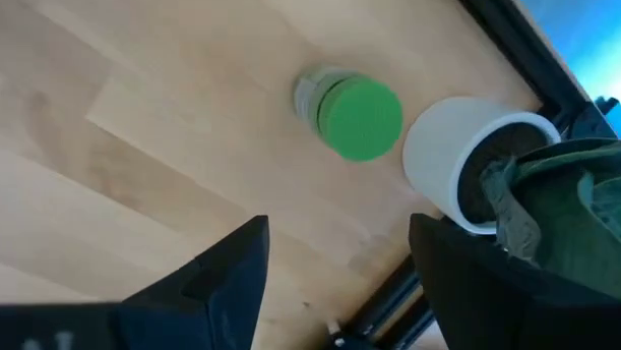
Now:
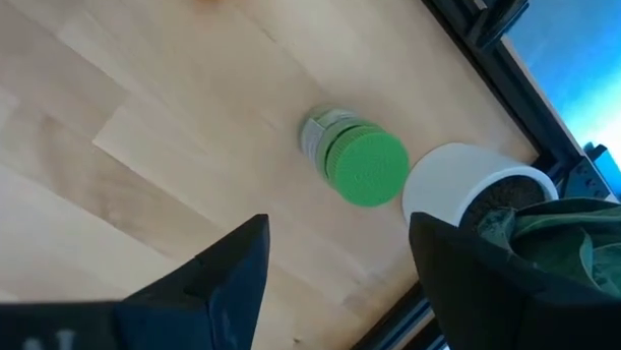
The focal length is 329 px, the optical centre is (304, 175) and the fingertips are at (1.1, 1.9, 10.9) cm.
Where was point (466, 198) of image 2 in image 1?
[466, 149]
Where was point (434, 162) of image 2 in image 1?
[434, 116]
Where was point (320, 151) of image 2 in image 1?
[312, 109]
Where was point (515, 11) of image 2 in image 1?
out of view
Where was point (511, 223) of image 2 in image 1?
[512, 169]
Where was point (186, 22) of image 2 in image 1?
out of view
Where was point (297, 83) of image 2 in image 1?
[288, 43]
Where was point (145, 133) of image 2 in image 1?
[137, 105]
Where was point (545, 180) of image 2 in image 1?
[546, 125]
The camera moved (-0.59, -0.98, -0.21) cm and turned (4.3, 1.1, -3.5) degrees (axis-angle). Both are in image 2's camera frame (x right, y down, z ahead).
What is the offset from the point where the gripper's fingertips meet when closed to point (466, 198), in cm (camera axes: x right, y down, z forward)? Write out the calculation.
In image 1: (466, 149)
Lens distortion: small
Without the rotation = (466, 149) rotated by (-4.3, -1.1, 3.5) degrees = (458, 183)
Disparity in y = 183 − 198 = -15 px
Pixels from centre = 183 − 175 = 8 px
Depth = (focal length × move down − pixels from centre × move ahead) ÷ disparity = (329 × (-0.98) − 8 × (-0.21)) ÷ (-15) = (-322.42 − (-1.68)) ÷ (-15) = -320.74 ÷ (-15) = 21.4 cm
Right of the camera = (x − centre x) × depth ÷ focal length = (466 − 304) × 21.4 ÷ 329 = 10.5 cm
Down from the camera = (y − centre y) × depth ÷ focal length = (198 − 175) × 21.4 ÷ 329 = 1.5 cm
Offset = (right, down, depth) − fingertips = (10.5, 1.5, 21.4) − (1.1, 1.9, 10.9) = (9.4, -0.4, 10.5) cm
Between the fingers? no
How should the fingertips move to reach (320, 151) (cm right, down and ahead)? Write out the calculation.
In image 1: (312, 109)
Lens distortion: small
Without the rotation = (312, 109) rotated by (-4.3, -1.1, 3.5) degrees = (309, 135)
Disparity in y = 135 − 151 = -16 px
Pixels from centre = 135 − 175 = -40 px
Depth = (focal length × move down − pixels from centre × move ahead) ÷ disparity = (329 × (-0.98) − (-40) × (-0.21)) ÷ (-16) = (-322.42 − 8.4) ÷ (-16) = -330.82 ÷ (-16) = 20.7 cm
Right of the camera = (x − centre x) × depth ÷ focal length = (320 − 304) × 20.7 ÷ 329 = 1.0 cm
Down from the camera = (y − centre y) × depth ÷ focal length = (151 − 175) × 20.7 ÷ 329 = -1.5 cm
Offset = (right, down, depth) − fingertips = (1.0, -1.5, 20.7) − (1.1, 1.9, 10.9) = (-0.1, -3.4, 9.8) cm
Between the fingers? no
